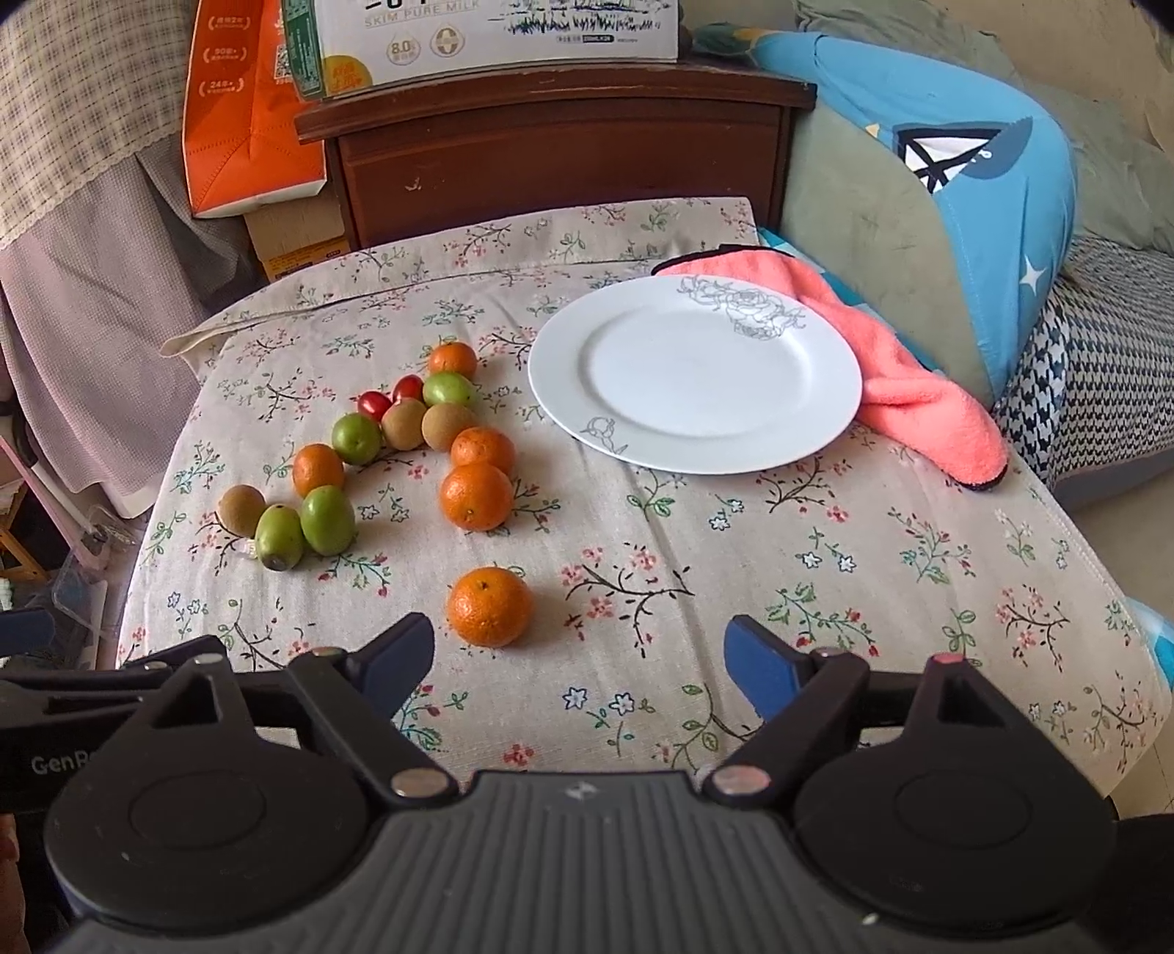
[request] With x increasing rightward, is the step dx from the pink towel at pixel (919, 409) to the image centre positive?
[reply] no
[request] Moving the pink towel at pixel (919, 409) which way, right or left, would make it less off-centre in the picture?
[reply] left
